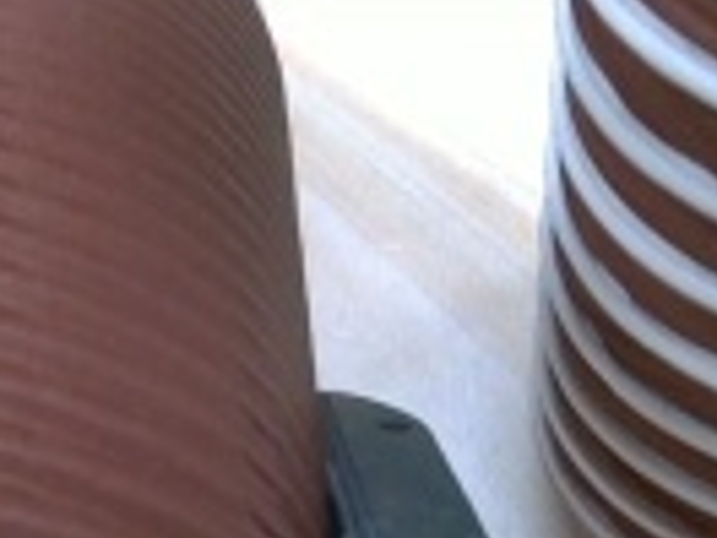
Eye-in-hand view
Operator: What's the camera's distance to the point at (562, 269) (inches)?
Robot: ~7.2 in.
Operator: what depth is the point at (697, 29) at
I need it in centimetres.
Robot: ~12.5 cm.
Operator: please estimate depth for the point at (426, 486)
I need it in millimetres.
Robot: ~94 mm.
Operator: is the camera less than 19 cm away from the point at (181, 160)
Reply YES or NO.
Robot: YES.
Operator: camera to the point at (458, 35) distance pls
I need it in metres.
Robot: ~0.292 m.
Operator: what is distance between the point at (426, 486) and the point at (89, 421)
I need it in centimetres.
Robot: ~3.3 cm.
